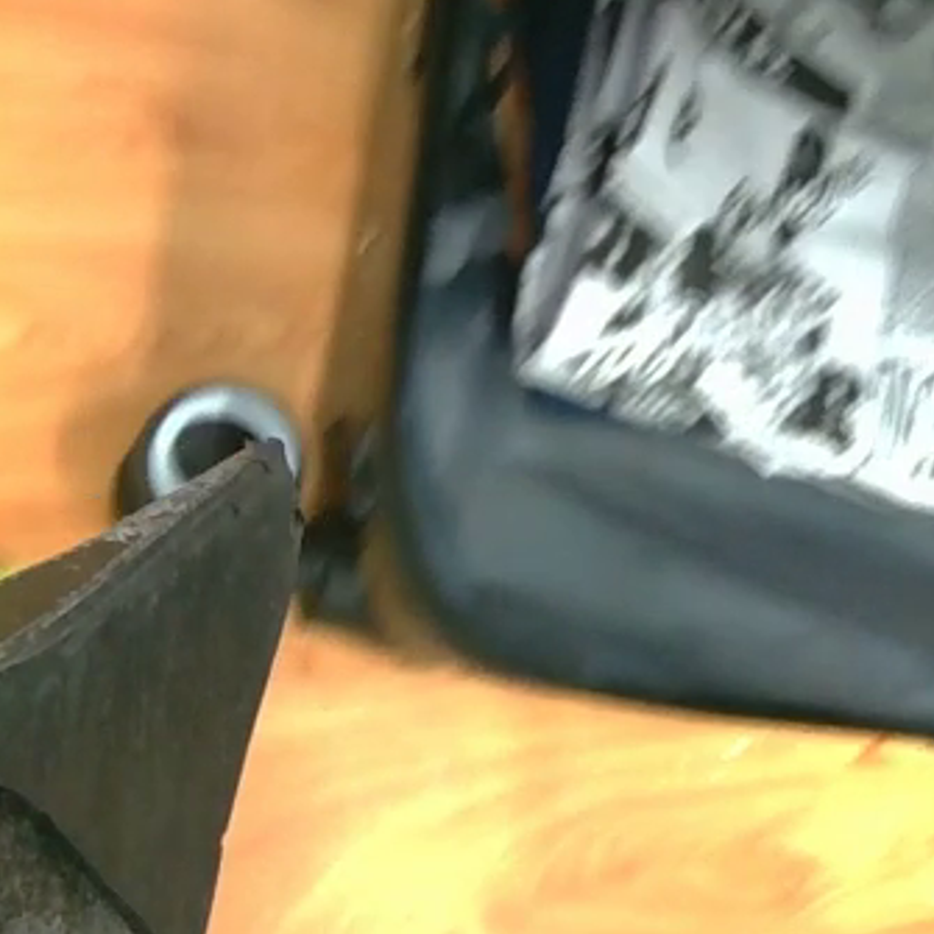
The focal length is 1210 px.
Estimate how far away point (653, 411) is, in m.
0.427
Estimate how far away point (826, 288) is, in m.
0.474
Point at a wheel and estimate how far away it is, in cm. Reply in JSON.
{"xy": [216, 419], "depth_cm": 39.0}
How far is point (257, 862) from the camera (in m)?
0.403
